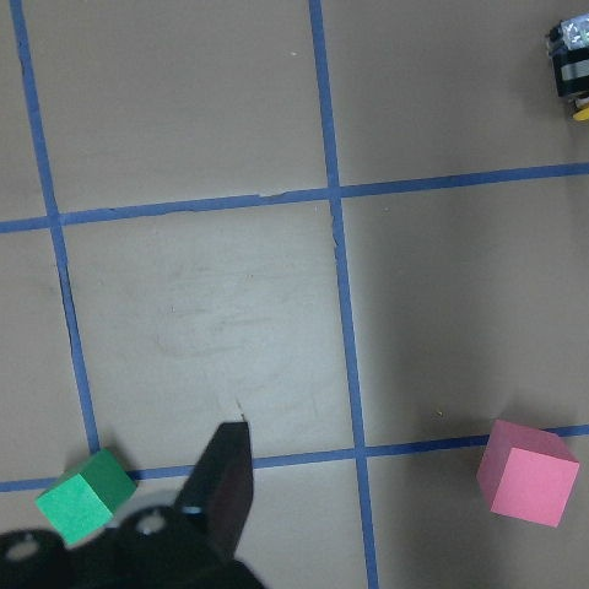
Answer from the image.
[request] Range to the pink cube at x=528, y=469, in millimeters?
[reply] 472
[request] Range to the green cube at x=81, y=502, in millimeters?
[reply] 476
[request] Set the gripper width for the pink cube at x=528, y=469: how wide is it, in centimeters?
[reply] 8
